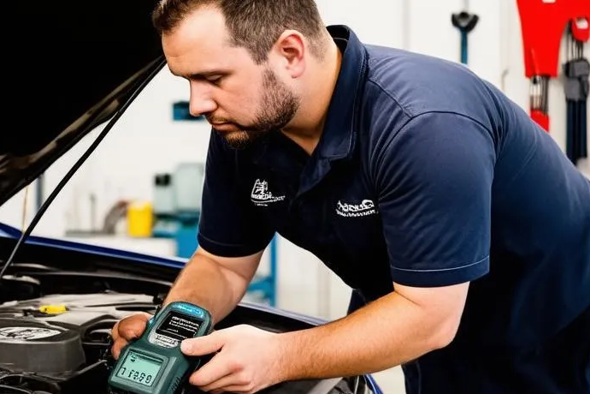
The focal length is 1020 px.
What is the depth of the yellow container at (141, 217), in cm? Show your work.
Edges: (139, 201), (139, 237)
True span ≈ 19.3 cm
Span in the image = 237 − 201 = 36 px
Depth = focal length × true span / span in the image = 1020 × 19.3 / 36 = 546.8 cm
